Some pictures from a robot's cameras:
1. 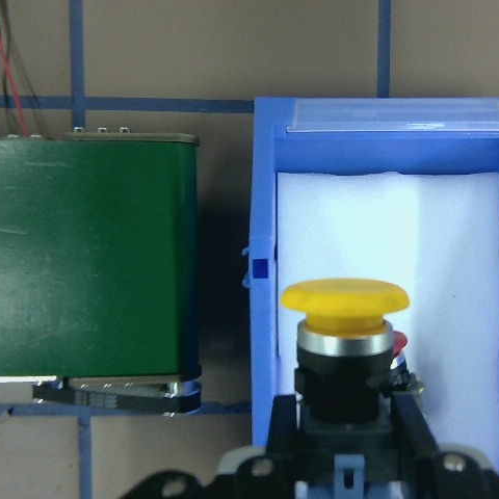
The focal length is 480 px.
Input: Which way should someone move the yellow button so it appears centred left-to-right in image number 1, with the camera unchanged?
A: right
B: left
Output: B: left
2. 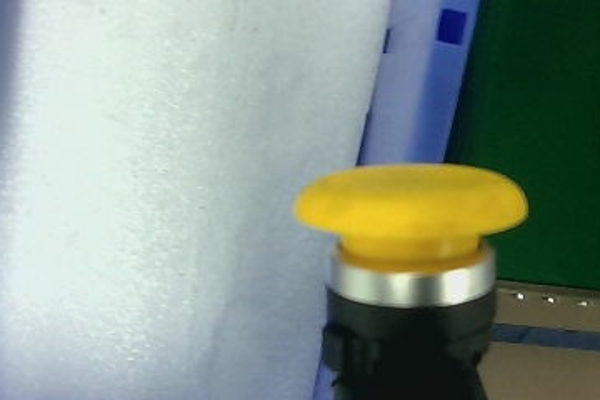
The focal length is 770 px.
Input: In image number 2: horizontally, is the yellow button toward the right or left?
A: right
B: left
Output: A: right
